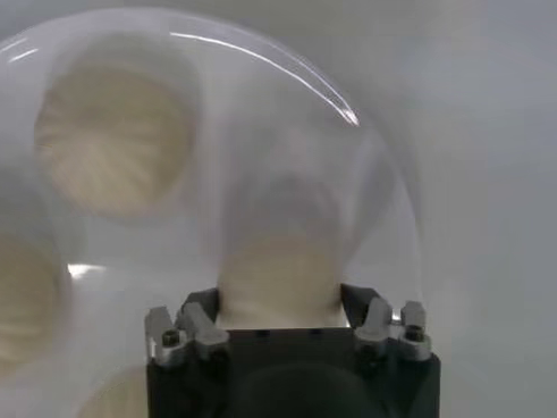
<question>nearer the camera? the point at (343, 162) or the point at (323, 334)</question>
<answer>the point at (323, 334)</answer>
